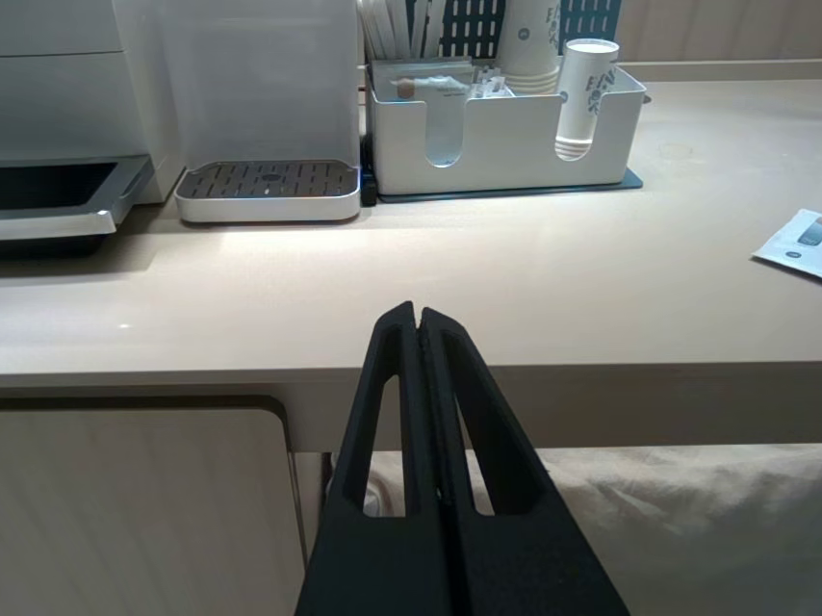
Does moving the cup to the image centre require increasing its x-coordinate?
[A] yes [B] no
[B] no
To centre the cup, which direction would be counterproductive to pan, left or right?
[A] right [B] left
[B] left
